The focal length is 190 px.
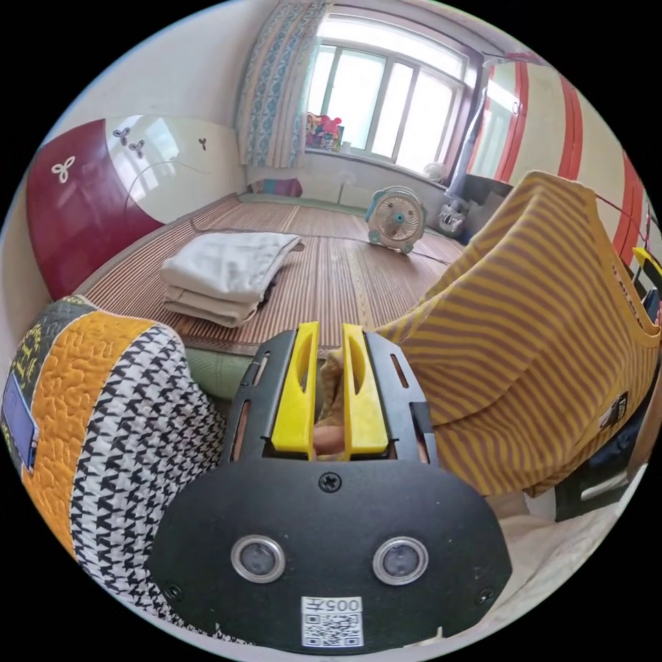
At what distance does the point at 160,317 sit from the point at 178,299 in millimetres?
115

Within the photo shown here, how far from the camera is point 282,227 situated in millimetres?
1075

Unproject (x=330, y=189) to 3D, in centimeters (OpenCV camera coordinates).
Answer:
(-4.2, -159.5, 181.8)

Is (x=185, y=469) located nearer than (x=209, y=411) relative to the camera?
Yes

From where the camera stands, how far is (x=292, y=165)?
5.020ft

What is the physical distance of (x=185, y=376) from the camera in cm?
33.5

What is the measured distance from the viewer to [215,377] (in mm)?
417

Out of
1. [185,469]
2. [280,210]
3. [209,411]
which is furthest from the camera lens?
[280,210]

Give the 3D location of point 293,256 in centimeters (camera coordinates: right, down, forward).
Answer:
(-18.2, -34.0, 81.4)

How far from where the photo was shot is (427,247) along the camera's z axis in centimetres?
136.8

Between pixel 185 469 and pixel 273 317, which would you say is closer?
pixel 185 469

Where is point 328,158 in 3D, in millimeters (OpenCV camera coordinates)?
(-62, -1864, 1566)

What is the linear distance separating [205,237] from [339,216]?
1.247m

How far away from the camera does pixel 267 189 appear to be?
1.734 meters

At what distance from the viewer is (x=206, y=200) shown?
1.016 m

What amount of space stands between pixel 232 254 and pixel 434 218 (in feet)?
7.983

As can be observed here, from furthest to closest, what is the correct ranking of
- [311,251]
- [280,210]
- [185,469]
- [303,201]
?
1. [303,201]
2. [280,210]
3. [311,251]
4. [185,469]

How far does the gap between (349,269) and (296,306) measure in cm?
33.7

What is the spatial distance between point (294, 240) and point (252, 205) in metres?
1.221

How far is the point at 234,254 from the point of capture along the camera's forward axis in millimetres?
535

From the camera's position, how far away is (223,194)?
1227 millimetres

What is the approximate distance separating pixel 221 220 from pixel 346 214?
1.070m

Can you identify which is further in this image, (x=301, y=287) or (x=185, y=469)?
(x=301, y=287)
